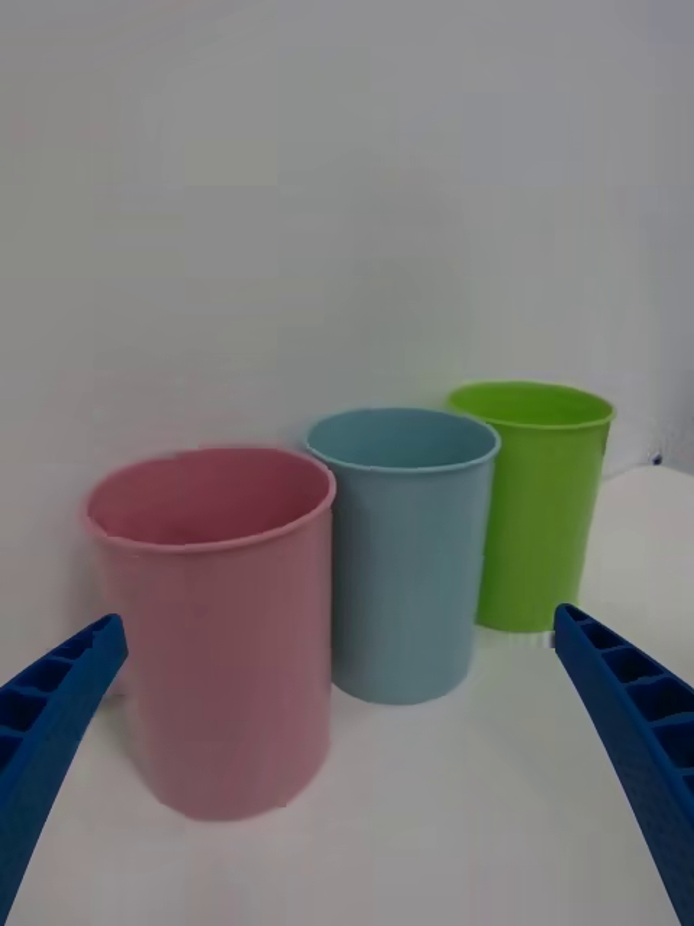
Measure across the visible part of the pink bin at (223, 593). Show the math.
True size ~ 26.5 cm
Opposite edges: (210, 449), (210, 818)
Apparent size = 818 - 449 = 369 px
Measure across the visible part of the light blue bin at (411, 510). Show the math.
True size ~ 26.7 cm
Opposite edges: (403, 408), (403, 703)
Apparent size = 703 - 408 = 295 px
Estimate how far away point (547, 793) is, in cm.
40.9
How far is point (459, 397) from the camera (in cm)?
61.5
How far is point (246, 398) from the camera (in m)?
0.48
